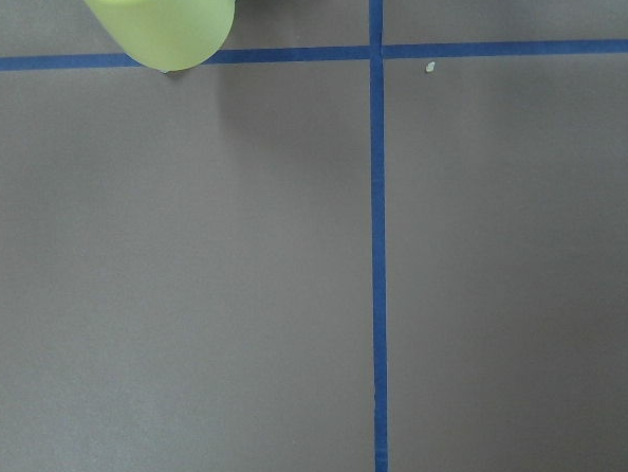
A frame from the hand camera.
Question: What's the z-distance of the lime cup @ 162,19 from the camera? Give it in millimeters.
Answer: 228mm

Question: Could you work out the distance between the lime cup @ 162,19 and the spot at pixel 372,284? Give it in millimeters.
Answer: 230mm

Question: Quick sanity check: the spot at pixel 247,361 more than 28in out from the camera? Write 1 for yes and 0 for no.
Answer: 0

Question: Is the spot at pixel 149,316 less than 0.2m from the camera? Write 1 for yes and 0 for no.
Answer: 0

